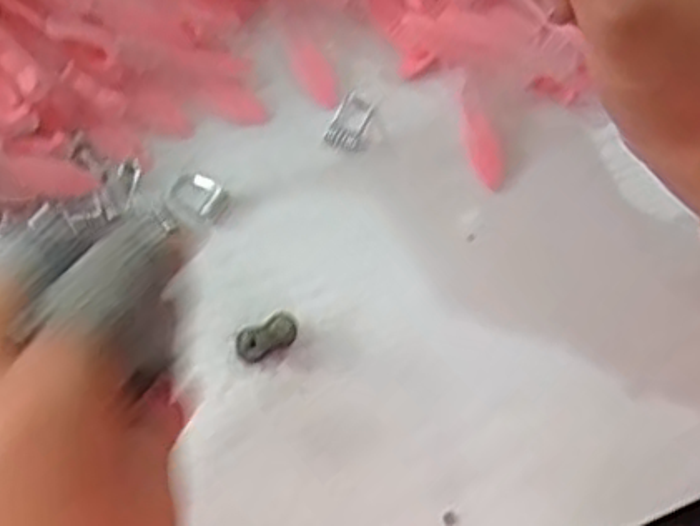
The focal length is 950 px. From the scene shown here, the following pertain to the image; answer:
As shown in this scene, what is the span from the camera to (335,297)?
358 mm

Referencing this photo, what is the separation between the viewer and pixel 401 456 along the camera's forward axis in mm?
341

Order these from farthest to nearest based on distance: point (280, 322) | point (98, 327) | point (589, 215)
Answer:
point (589, 215) → point (280, 322) → point (98, 327)

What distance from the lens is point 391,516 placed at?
335 mm

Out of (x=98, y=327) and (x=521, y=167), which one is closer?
(x=98, y=327)

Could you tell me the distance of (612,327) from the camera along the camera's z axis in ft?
1.190

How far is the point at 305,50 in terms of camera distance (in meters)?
0.390

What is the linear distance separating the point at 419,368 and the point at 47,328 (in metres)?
0.172

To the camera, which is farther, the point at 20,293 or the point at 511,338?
the point at 511,338

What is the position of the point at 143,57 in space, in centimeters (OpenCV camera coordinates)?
(-8.1, -8.0, 37.1)

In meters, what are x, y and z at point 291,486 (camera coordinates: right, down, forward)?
(-0.021, 0.079, 0.335)

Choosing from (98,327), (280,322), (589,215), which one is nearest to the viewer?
(98,327)

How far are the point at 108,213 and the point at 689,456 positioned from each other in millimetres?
233

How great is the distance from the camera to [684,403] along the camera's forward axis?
0.355 m

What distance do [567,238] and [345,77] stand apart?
0.111m

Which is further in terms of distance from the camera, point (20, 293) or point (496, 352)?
point (496, 352)

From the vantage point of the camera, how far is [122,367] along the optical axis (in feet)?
0.704

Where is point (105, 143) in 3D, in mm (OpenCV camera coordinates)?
(-96, -47, 372)

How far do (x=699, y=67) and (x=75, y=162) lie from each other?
22.7cm

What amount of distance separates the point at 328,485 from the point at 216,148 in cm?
13.9

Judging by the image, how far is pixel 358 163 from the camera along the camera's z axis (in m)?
0.378

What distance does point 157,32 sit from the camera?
0.372m

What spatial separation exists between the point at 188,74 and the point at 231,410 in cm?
13.5
